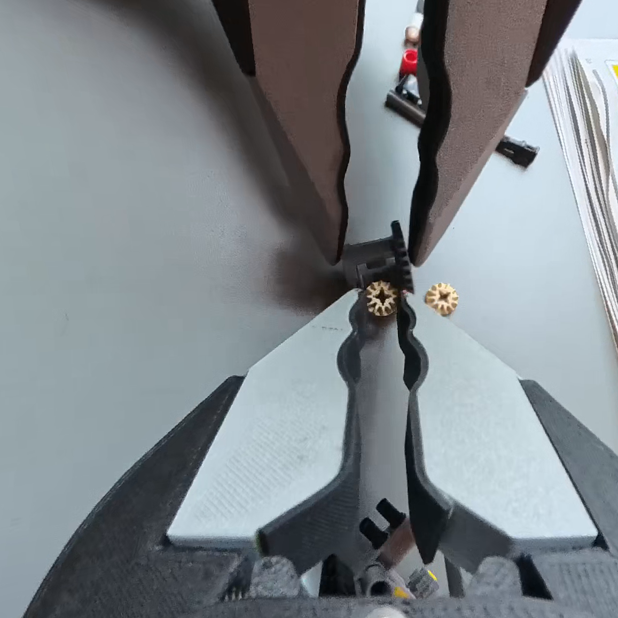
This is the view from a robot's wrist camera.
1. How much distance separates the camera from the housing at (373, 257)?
I'd estimate 15.0 centimeters.
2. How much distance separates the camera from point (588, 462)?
I'd estimate 6.6 centimeters.
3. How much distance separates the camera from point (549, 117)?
I'd estimate 18.8 centimeters.
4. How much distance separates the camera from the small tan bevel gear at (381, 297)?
I'd estimate 15.2 centimeters.
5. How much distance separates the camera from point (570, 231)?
I'd estimate 17.2 centimeters.
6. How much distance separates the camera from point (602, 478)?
I'd estimate 6.3 centimeters.
